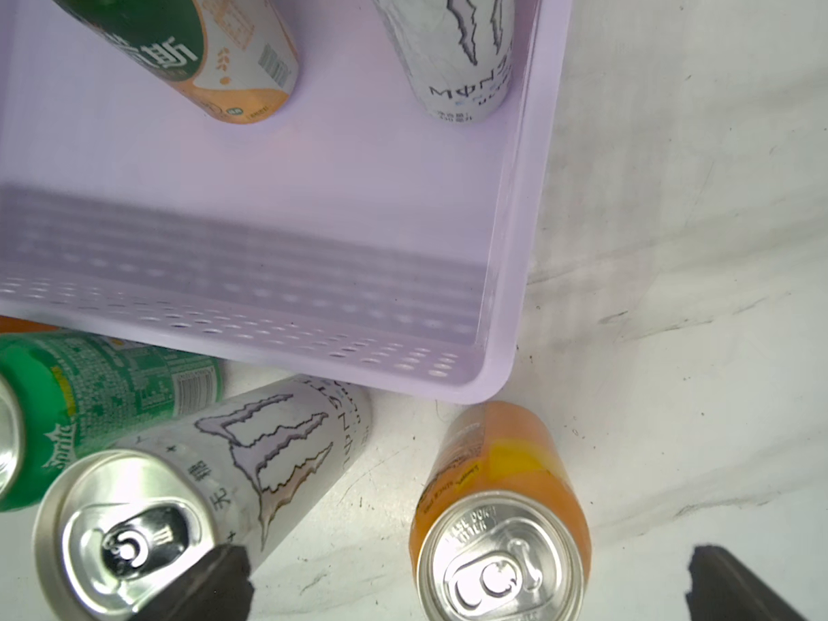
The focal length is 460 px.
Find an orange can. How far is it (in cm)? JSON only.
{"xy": [502, 532], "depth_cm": 14.9}
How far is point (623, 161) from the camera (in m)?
0.25
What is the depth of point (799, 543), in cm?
24.9
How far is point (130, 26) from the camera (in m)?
0.17
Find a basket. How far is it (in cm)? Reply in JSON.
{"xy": [320, 240], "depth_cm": 26.6}
